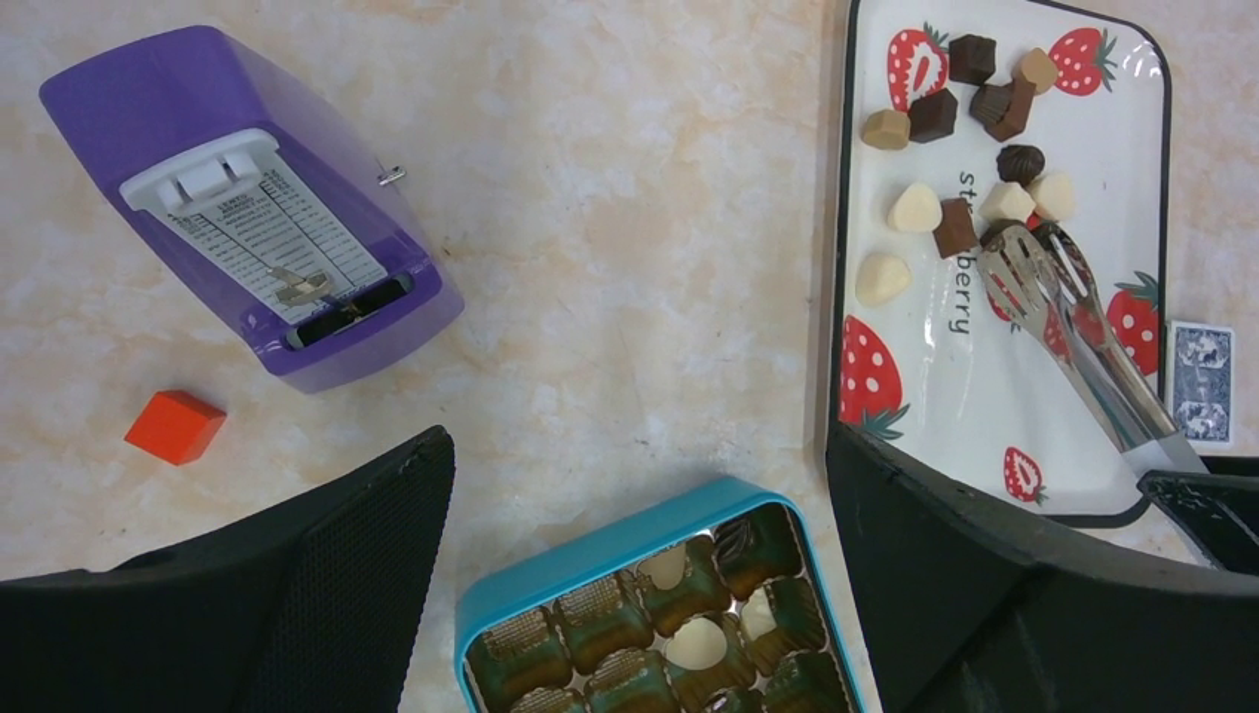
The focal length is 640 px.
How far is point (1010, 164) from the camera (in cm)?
42.6
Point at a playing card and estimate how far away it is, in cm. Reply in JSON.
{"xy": [1200, 342], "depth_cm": 45.6}
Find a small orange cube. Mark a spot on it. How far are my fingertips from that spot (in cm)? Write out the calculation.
Where the fingertips would meet: at (640, 440), depth ≈ 14.9 cm
Small orange cube: at (172, 431), depth ≈ 28.3 cm
Ahead = object depth − fingertip depth = 28.3 − 14.9 = 13.4 cm
Right of the fingertips ≈ -20.8 cm
Down from the fingertips ≈ 1.4 cm
Total distance = √(ahead² + right² + down²) = √(13.4² + (-20.8)² + 1.4²) = 24.8 cm
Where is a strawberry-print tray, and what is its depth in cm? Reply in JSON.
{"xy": [950, 386], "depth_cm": 41.8}
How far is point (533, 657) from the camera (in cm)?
32.7
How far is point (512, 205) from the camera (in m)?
0.350
